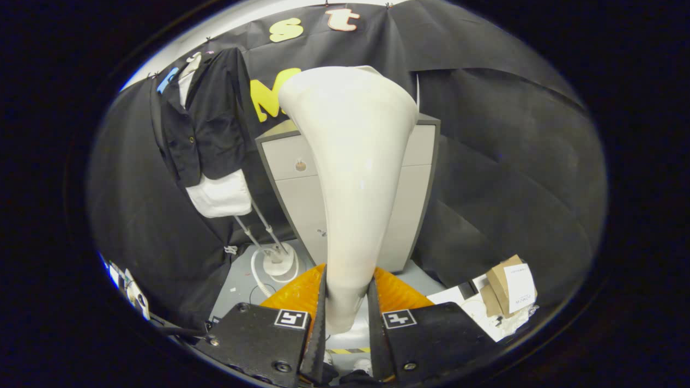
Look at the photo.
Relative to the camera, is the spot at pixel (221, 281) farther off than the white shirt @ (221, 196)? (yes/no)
yes

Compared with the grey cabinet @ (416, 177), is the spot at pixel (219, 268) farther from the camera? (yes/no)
yes

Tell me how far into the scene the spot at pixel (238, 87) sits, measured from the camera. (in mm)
402 millimeters

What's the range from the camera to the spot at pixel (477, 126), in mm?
494 millimeters

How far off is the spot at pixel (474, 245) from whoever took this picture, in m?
0.650 meters

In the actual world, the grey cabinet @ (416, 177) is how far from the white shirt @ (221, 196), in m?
0.701 meters

